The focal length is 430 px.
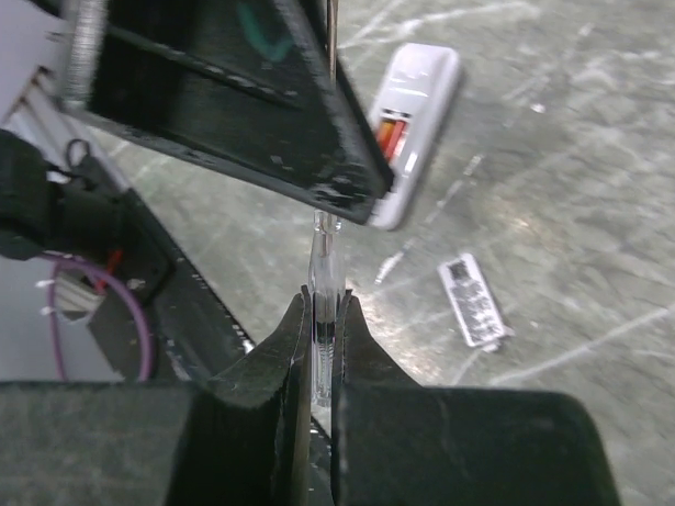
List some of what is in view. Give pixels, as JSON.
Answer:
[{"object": "thin clear stick", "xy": [323, 255]}]

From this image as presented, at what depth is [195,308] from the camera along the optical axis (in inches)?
14.56

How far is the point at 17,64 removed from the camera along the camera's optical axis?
0.55 metres

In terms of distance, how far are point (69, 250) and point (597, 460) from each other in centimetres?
44.1

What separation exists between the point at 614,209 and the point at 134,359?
0.39 meters

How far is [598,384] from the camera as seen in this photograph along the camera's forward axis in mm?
231

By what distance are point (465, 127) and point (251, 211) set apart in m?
0.18

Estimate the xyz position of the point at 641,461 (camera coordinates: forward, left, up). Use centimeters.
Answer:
(21.6, -15.5, -10.7)

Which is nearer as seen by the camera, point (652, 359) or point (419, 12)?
point (652, 359)

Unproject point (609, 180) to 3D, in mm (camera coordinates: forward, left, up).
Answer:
(246, -158, 42)

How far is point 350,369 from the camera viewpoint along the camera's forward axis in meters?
0.08

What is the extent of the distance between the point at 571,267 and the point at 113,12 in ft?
0.81

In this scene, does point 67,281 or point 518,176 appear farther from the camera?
point 67,281

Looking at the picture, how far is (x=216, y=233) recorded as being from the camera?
1.235 ft

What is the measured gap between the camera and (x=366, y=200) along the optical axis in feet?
0.40

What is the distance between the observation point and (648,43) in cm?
24.9

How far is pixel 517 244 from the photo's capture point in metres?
0.26

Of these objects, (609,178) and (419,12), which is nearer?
(609,178)
